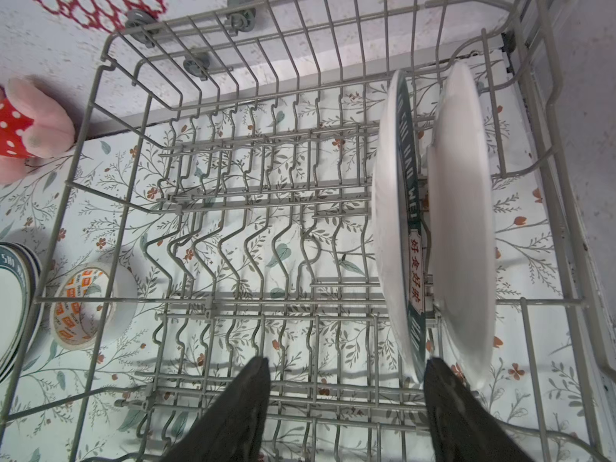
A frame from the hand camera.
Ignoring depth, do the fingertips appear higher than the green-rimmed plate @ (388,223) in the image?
no
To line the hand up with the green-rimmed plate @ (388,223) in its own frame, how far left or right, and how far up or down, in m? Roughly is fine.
0.02 m right / 0.04 m up
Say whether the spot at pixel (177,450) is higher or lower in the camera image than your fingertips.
lower
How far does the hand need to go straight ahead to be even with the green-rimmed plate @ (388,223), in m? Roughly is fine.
0.03 m
